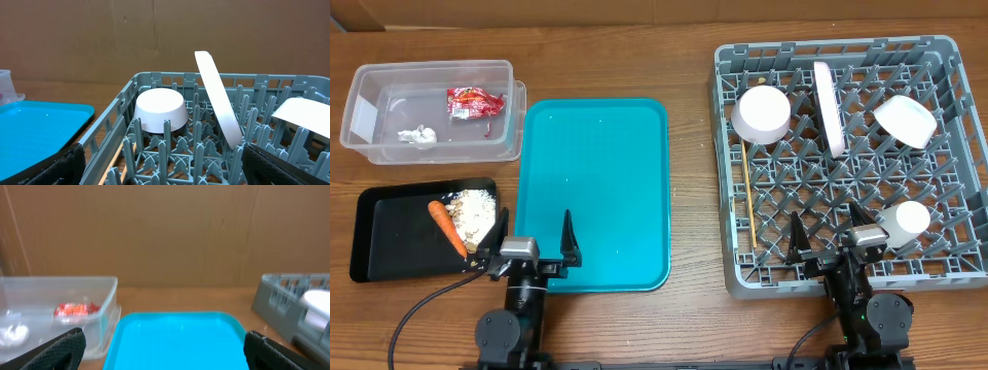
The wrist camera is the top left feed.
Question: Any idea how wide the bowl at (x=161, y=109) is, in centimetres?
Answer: Approx. 10.5 centimetres.

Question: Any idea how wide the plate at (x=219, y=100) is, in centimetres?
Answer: Approx. 2.5 centimetres.

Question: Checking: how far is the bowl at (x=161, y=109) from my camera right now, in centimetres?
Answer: Approx. 31.5 centimetres.

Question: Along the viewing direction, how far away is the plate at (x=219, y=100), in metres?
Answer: Approx. 0.222 metres.

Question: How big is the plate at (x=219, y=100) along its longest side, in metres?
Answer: Approx. 0.153 metres.

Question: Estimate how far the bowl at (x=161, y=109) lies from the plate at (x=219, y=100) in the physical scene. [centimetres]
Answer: Approx. 12.4 centimetres.

